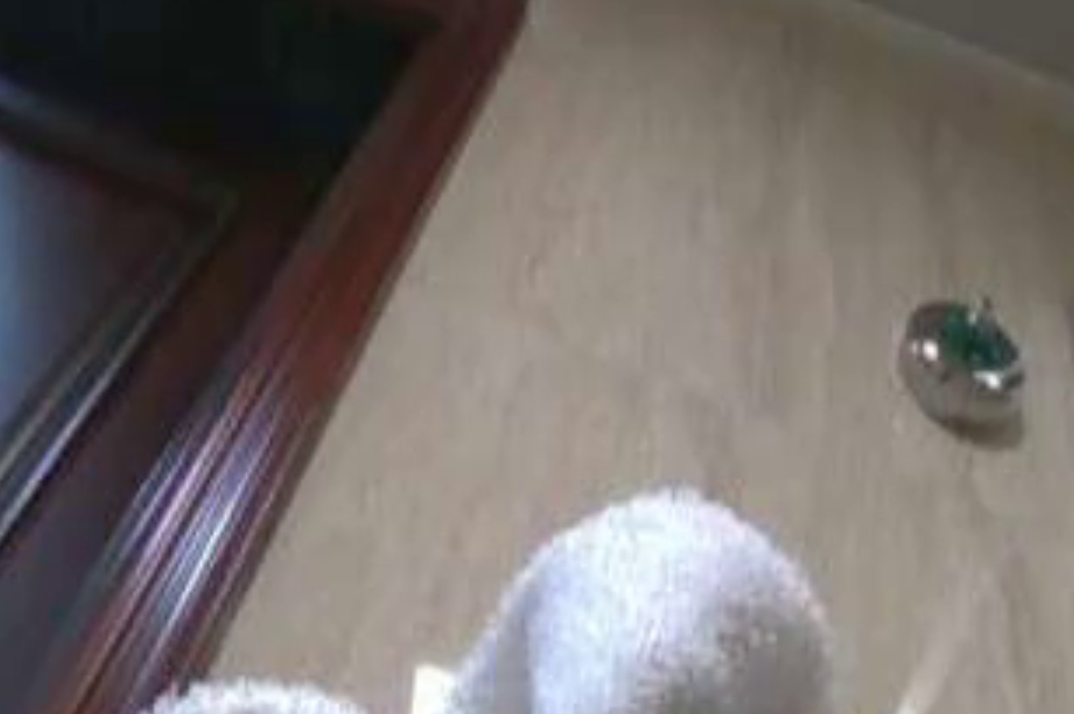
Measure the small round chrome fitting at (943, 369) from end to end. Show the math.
True span ~ 9.4 cm
Edges: (897, 369), (1023, 369)
Span in pixels = 1023 - 897 = 126 px
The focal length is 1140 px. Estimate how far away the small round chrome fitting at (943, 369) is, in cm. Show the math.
Distance from the camera = focal length * true span / span in pixels = 1140 * 9.4 / 126 = 85.0 cm
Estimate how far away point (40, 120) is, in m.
1.003
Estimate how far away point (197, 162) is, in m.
1.020
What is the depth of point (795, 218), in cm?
96.2
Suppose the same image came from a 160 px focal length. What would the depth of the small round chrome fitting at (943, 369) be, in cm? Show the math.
Distance from the camera = focal length * true span / span in pixels = 160 * 9.4 / 126 = 11.9 cm
